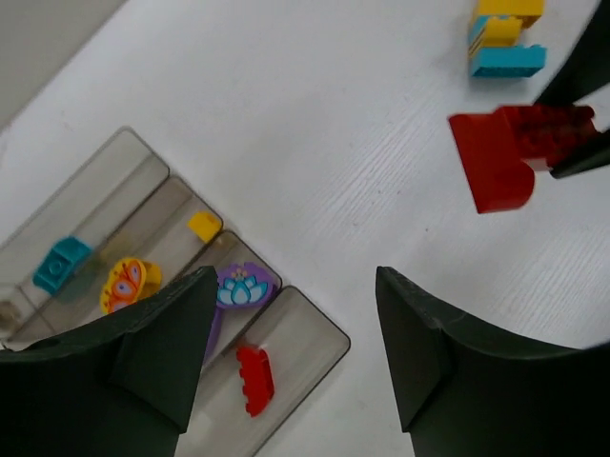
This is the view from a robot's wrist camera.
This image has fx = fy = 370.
> How much extra depth does the small yellow brick near (204, 226) have over the point at (466, 157), in centimetres? Round it. Answer in a sentence.
The depth of the small yellow brick near (204, 226) exceeds that of the point at (466, 157) by 17 cm.
> Check: the point at (305, 202) nearer than 20 cm to camera? Reply YES or NO.
NO
> Camera distance of the teal brick near (62, 265), in centimetres? Round it. Answer in a sentence.
The teal brick near (62, 265) lies at roughly 38 cm from the camera.
> Say the depth of the small red brick near (254, 379). (Unit: centimetres) Round it. Answer in a sentence.
The range from the camera to the small red brick near (254, 379) is 34 cm.
> In this picture, how far from the camera is the point at (237, 59), in centimetres? Round it. Answer in a sentence.
The estimated depth of the point at (237, 59) from the camera is 45 cm.
> What depth would a depth sensor at the camera report for the point at (41, 217), in centimetres? Round it. Answer in a sentence.
The depth of the point at (41, 217) is 43 cm.
